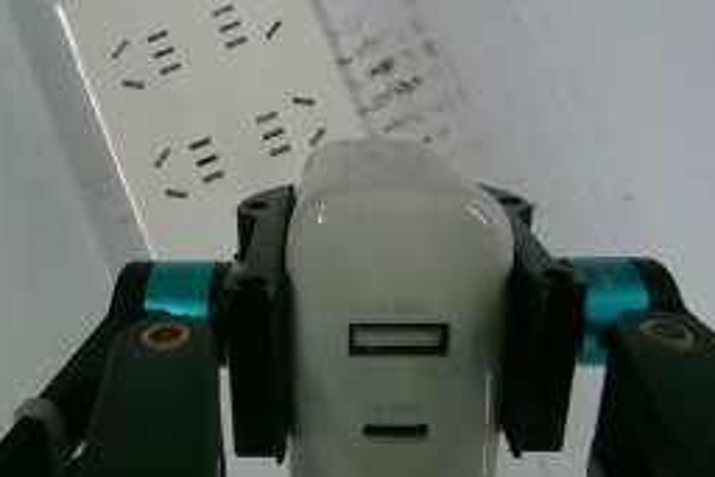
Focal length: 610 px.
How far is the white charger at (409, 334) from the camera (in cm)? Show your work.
True size ≈ 2.8 cm
Edges: (291, 334), (501, 334)
Apparent size = 501 - 291 = 210 px
Distance from the camera = focal length × true size / apparent size = 610 × 2.8 / 210 = 8.1 cm
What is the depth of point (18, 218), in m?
0.239
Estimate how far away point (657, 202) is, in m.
0.245
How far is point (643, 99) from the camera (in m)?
0.249
